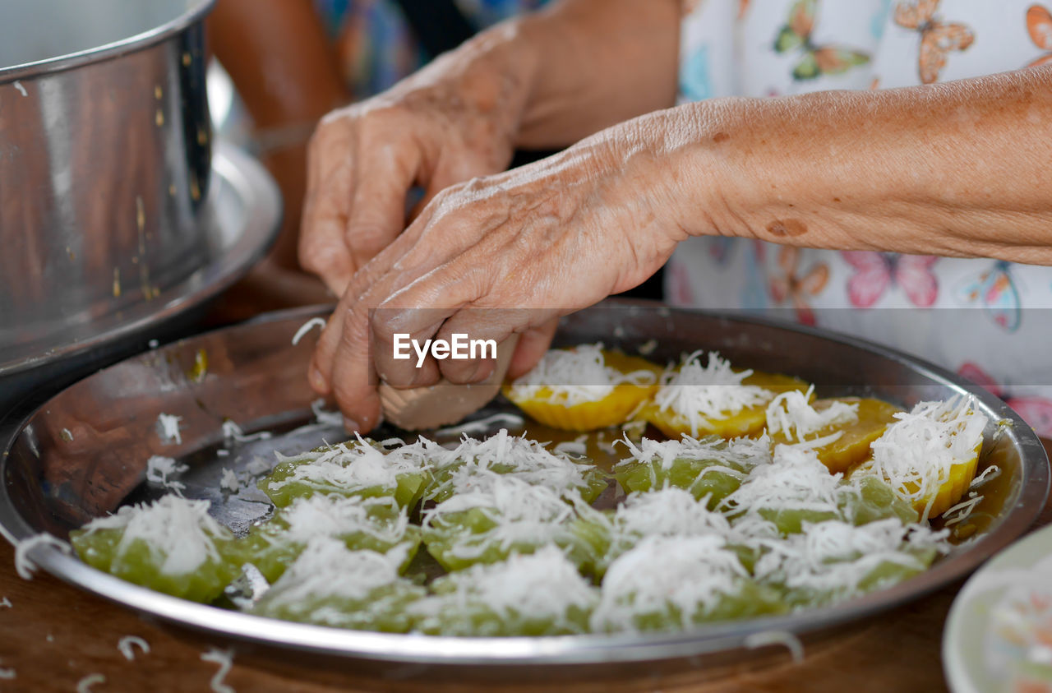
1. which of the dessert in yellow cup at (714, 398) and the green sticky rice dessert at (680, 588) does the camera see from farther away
dessert in yellow cup
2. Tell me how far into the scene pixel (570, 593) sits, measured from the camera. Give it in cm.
41.5
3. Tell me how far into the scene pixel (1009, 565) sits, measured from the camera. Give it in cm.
39.7
